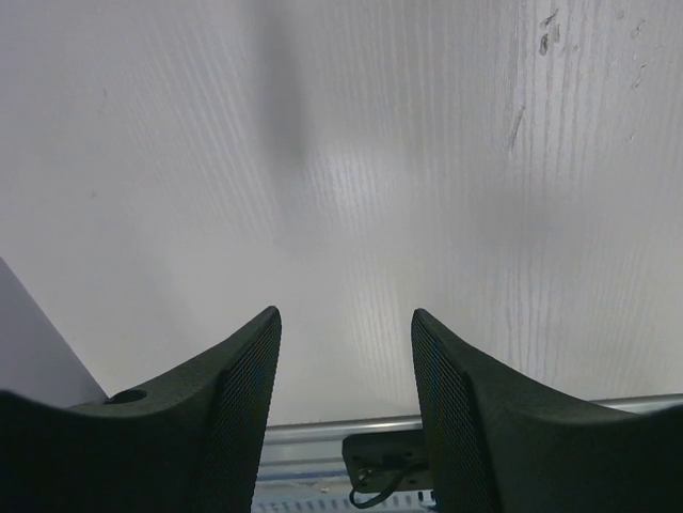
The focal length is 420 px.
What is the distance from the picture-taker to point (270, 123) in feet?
0.604

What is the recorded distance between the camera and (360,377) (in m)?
0.280

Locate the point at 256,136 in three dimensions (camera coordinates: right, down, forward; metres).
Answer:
(-0.041, -0.056, 0.187)

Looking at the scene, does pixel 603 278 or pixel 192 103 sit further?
pixel 603 278

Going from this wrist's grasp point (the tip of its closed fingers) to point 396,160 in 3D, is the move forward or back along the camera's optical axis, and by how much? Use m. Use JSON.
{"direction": "forward", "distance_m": 0.043}

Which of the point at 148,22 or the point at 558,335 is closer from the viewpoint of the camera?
the point at 148,22

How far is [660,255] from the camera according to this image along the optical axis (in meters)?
0.217

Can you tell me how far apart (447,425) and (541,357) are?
7.78 inches

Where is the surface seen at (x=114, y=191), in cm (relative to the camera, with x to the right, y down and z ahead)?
(-11.6, -3.4, 20.5)

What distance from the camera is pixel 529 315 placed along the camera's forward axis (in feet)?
0.800

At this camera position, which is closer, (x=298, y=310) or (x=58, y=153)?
(x=58, y=153)

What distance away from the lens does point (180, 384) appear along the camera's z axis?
8.1 centimetres

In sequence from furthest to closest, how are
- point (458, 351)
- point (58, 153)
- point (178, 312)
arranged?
point (178, 312) > point (58, 153) > point (458, 351)

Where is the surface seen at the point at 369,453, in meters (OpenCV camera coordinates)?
(0.017, 0.153, 0.327)

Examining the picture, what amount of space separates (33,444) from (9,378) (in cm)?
33.0

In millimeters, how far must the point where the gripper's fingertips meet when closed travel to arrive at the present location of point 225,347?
54

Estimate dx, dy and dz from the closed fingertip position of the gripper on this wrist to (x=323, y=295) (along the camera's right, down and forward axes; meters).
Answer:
(-0.013, 0.000, 0.091)

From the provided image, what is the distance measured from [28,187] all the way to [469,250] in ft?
0.740

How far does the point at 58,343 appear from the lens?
0.268m

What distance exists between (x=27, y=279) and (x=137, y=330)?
0.218 ft

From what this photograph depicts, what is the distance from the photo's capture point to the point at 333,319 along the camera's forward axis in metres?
0.250

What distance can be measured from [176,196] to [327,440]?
8.61 inches

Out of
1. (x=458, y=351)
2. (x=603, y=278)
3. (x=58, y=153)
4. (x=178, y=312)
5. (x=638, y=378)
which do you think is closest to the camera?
(x=458, y=351)

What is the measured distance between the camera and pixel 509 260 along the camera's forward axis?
0.222 m

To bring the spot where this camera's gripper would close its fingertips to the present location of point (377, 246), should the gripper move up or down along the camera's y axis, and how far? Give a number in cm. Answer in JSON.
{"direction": "up", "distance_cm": 2.7}

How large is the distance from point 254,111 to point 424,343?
0.124 meters

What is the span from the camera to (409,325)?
25.1cm
